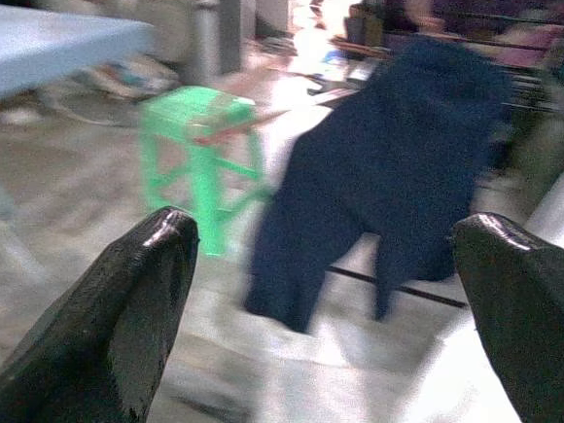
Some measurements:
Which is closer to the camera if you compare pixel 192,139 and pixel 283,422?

pixel 283,422

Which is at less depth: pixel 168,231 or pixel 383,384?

pixel 168,231

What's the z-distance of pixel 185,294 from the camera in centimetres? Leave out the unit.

10.1

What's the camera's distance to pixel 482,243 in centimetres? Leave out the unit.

8.8

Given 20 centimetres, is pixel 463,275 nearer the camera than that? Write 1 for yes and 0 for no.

1

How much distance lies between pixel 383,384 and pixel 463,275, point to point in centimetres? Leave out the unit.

91.5

